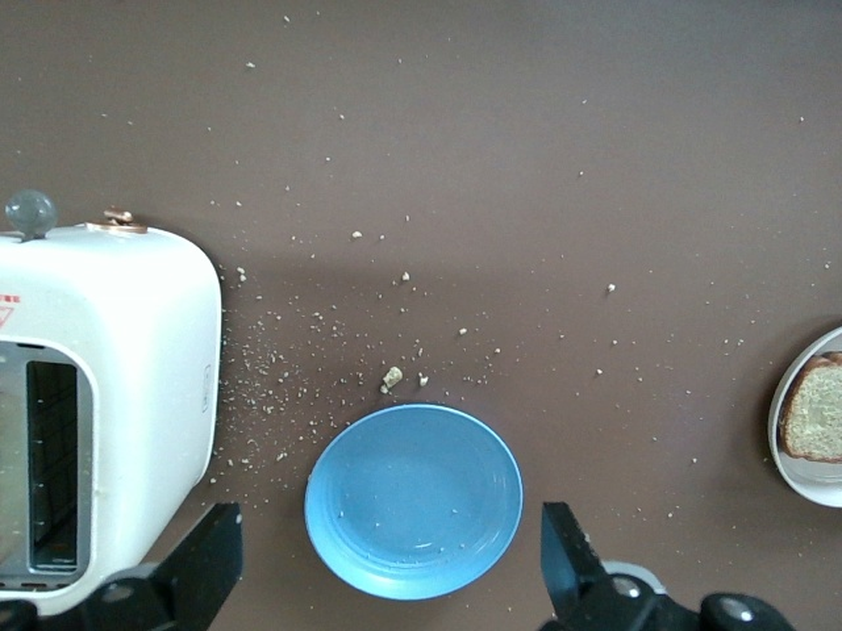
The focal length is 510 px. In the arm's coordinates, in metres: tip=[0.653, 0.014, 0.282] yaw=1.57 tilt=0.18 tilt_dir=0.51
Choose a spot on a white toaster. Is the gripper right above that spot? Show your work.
White toaster: pixel (105, 395)
Going straight down, the gripper lands at: (384, 314)
Error right in the image ≈ -0.150 m
Error up in the image ≈ 0.000 m
Image right, in the arm's axes = (cos(yaw), sin(yaw)) = (cos(1.57), sin(1.57)) = (0.001, 1.000)
Image up, in the arm's axes = (-sin(yaw), cos(yaw)) = (-1.000, 0.001)
Move = error right · image right + error up · image up = -0.150 · (0.001, 1.000) + 0.000 · (-1.000, 0.001) = (0.000, -0.150) m
Target = tip + move = (0.653, 0.014) + (0.000, -0.150) = (0.653, -0.136) m
Distance to move = √(0.000² + (-0.150)²) = 0.150 m
Lined up (within 0.02 m)? 0.150 ≥ 0.02, so no
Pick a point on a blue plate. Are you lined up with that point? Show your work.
Blue plate: pixel (413, 518)
Going straight down, the gripper lands at: (384, 314)
Error right in the image ≈ 0.019 m
Error up in the image ≈ -0.198 m
Image right, in the arm's axes = (cos(yaw), sin(yaw)) = (cos(1.57), sin(1.57)) = (0.001, 1.000)
Image up, in the arm's axes = (-sin(yaw), cos(yaw)) = (-1.000, 0.001)
Move = error right · image right + error up · image up = 0.019 · (0.001, 1.000) + (-0.198) · (-1.000, 0.001) = (0.198, 0.019) m
Target = tip + move = (0.653, 0.014) + (0.198, 0.019) = (0.851, 0.033) m
Distance to move = √(0.198² + 0.019²) = 0.199 m
Lined up (within 0.02 m)? 0.199 ≥ 0.02, so no
